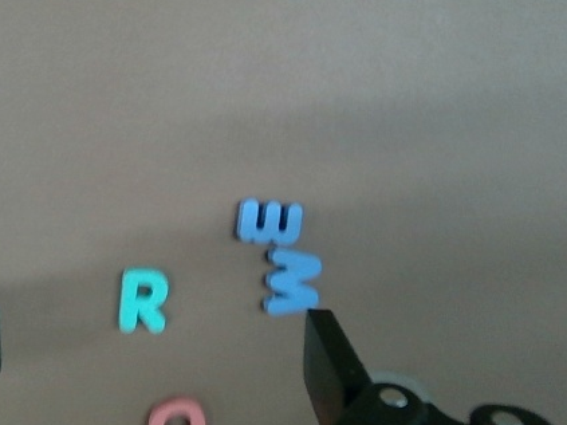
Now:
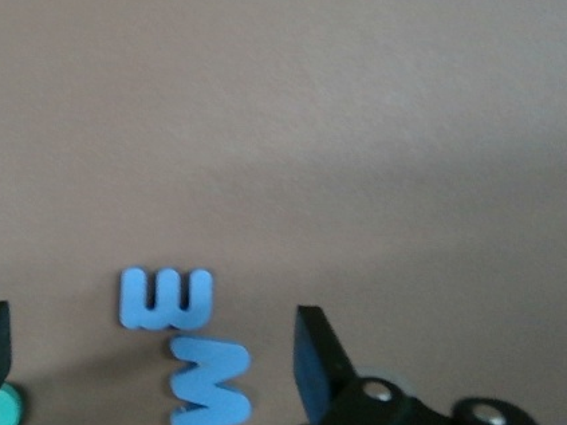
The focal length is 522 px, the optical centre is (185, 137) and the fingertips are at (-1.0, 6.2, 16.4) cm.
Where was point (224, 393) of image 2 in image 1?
[302, 289]
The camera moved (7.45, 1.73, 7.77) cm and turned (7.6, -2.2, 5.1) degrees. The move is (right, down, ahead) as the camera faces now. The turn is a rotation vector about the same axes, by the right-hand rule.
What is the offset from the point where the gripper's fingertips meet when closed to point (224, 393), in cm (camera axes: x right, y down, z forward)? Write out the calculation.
Same point in image 1: (302, 289)
Lens distortion: small
With the camera's turn undone = (302, 289) rotated by (-7.6, 2.2, -5.1) degrees = (347, 357)
Disparity in x = 347 - 224 = 123 px
Pixels from centre = 347 - 185 = 162 px
Depth = (focal length * move right - pixels from centre * move ahead) / disparity = (522 * 7.45 - 162 * 7.77) / 123 = (3888.9 - 1258.74) / 123 = 2630.16 / 123 = 21.4 cm
Right of the camera = (x - centre x) * depth / focal length = (224 - 185) * 21.4 / 522 = 1.6 cm
Down from the camera = (y - centre y) * depth / focal length = (393 - 137) * 21.4 / 522 = 10.5 cm
From the fingertips = (right, down, depth) - fingertips = (1.6, 10.5, 21.4) - (-1.0, 6.2, 16.4) = (2.6, 4.3, 5.0) cm
Would closing now pinch that exact spot? no
